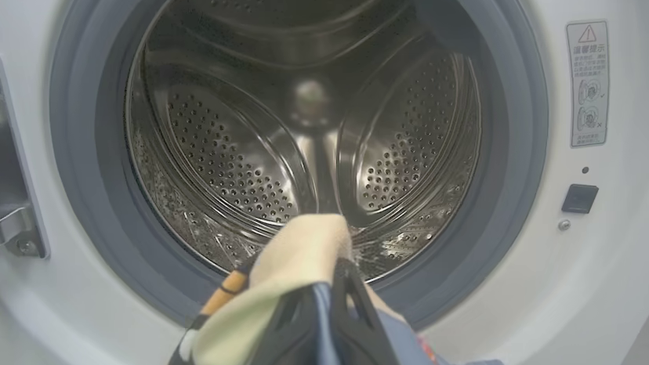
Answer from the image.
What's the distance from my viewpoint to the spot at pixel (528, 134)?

I'd say 26.3 cm.

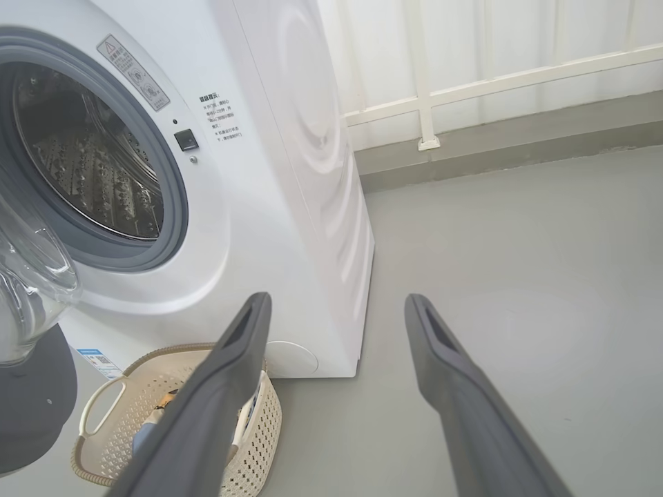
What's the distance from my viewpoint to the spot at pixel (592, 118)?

I'd say 107.4 cm.

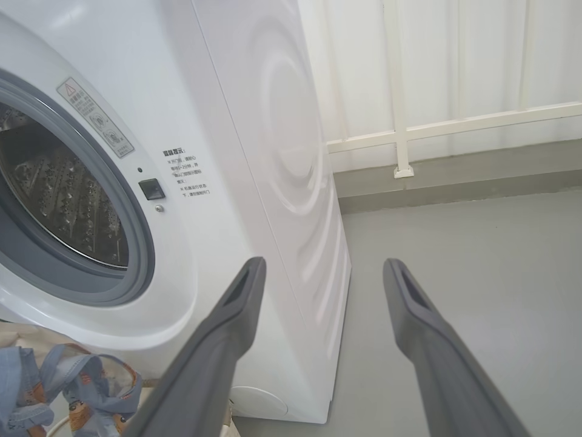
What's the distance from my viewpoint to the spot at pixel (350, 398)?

I'd say 52.2 cm.

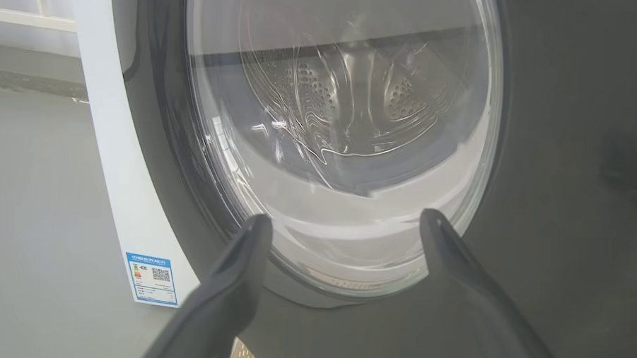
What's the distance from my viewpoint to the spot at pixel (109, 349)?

I'd say 55.4 cm.

